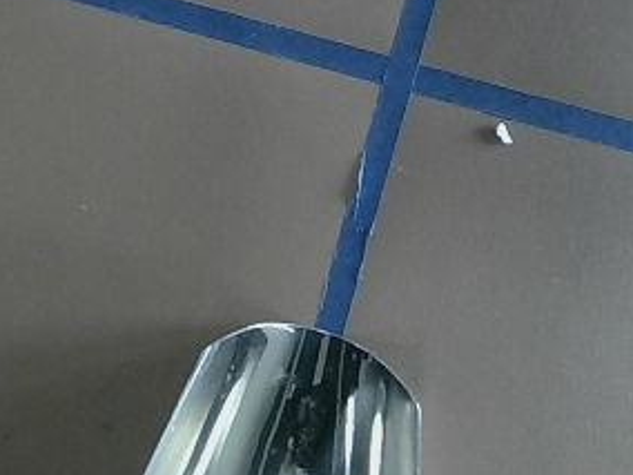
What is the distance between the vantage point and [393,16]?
344mm

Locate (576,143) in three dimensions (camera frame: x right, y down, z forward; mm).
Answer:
(86, -31, 344)

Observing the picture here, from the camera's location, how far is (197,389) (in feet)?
1.056

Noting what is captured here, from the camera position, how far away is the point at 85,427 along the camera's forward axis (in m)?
0.338

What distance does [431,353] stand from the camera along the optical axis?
342mm

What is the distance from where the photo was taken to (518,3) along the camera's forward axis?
13.58 inches

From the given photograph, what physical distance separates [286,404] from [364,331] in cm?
3.7

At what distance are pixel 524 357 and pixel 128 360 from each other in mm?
131

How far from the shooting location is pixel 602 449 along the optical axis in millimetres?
342

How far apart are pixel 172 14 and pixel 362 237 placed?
9.8cm

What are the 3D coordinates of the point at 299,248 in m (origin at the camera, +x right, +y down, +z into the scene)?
(-0.006, 0.004, 0.341)

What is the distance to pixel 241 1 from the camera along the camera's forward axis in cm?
34.2

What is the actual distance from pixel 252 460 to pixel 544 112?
148 millimetres

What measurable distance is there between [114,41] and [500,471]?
0.627 feet

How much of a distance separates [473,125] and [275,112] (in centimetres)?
6.6

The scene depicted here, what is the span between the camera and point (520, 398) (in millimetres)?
342

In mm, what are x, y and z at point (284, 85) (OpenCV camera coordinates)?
(-11, -51, 342)

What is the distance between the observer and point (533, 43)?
1.131ft
